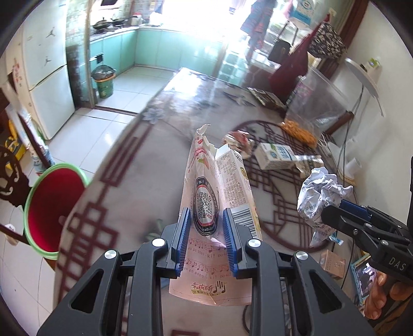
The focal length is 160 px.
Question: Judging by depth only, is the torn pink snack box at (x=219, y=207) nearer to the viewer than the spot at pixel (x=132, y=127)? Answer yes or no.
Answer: yes

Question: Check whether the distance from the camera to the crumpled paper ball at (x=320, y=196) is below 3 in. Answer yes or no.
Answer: no

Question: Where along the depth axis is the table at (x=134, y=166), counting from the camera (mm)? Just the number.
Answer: 278

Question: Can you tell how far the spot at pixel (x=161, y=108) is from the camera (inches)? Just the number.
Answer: 15.4

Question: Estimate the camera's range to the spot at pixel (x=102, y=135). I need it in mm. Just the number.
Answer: 1181

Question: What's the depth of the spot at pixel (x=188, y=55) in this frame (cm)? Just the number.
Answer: 197.9

